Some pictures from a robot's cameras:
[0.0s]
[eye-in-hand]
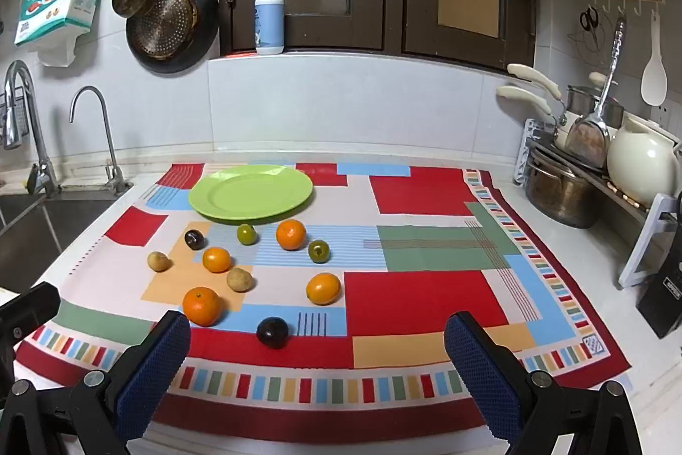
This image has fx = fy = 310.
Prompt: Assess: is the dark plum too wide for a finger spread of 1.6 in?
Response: No

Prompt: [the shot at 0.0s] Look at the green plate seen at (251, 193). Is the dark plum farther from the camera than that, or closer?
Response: closer

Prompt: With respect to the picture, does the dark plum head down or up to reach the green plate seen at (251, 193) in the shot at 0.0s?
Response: up

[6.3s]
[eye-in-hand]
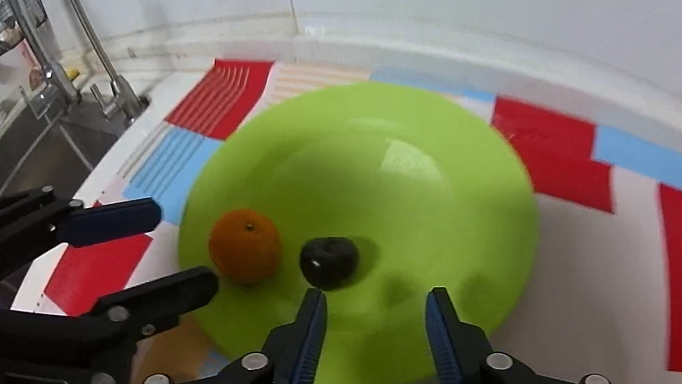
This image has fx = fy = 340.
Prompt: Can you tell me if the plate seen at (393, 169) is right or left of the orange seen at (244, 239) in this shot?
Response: right

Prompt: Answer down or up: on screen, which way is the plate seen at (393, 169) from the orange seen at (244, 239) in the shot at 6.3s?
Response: up

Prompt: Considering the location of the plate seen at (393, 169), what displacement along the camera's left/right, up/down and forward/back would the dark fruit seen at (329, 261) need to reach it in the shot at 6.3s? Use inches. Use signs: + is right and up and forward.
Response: 1.4, 2.0, 2.1

